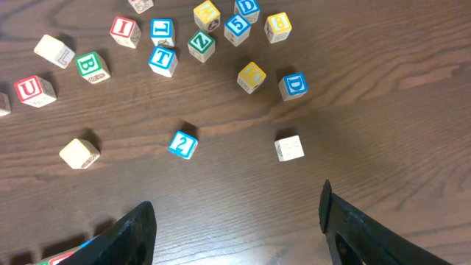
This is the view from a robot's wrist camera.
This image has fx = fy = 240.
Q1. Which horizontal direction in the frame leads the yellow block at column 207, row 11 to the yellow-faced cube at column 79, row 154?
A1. Left

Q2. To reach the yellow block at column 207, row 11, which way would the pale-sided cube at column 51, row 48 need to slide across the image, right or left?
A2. Right

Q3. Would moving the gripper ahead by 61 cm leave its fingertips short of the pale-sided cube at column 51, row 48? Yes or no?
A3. No

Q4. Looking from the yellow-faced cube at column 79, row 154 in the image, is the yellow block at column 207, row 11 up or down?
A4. Up

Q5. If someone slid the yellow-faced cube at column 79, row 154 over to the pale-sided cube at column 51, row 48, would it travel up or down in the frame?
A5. Up

